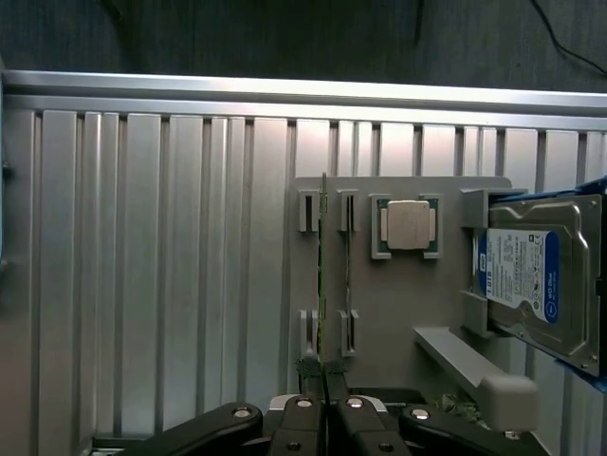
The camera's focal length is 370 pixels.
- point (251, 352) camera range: 35.4 centimetres.
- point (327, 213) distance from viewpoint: 34.6 centimetres.
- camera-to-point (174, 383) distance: 35.4 centimetres.
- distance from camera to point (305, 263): 34.9 centimetres.
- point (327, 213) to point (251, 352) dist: 15.0 centimetres.
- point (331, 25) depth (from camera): 122.3 centimetres.
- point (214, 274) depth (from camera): 35.3 centimetres.
